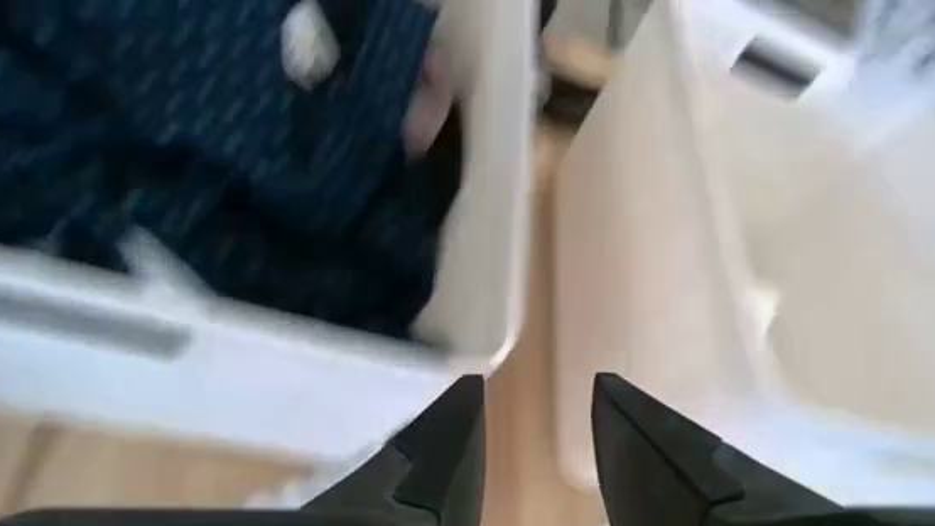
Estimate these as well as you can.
Determine the lateral and vertical displacement of the end effector required to align it with the navy cloth seen at (125, 117) in the gripper's frame. In centimetres, please.
Left: 15.4 centimetres / up: 5.1 centimetres.

In the direction the gripper is pointing, how far off is the navy cloth seen at (125, 117) in centimetres?
Approx. 13.3 centimetres.

